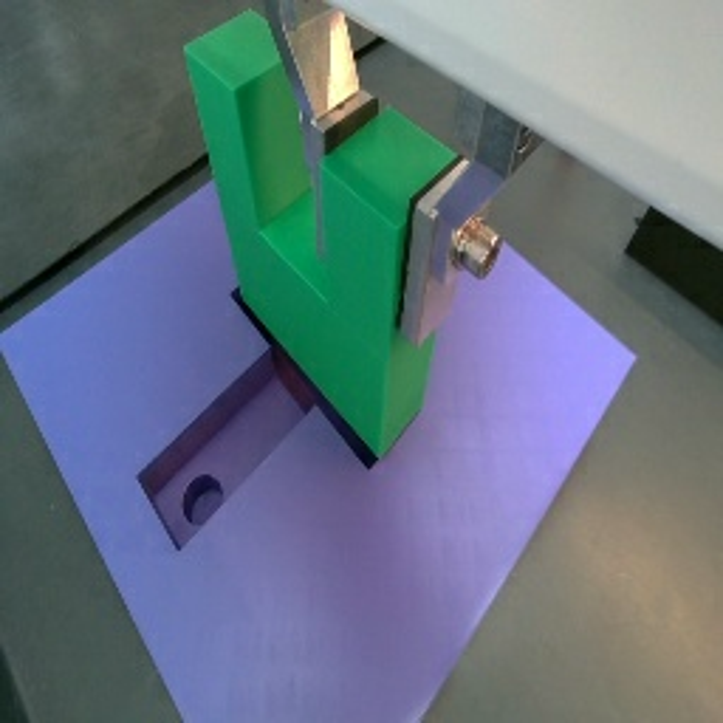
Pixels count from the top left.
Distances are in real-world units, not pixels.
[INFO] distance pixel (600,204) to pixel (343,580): 31.0 cm
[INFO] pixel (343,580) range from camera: 17.5 cm
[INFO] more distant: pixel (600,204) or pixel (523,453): pixel (600,204)
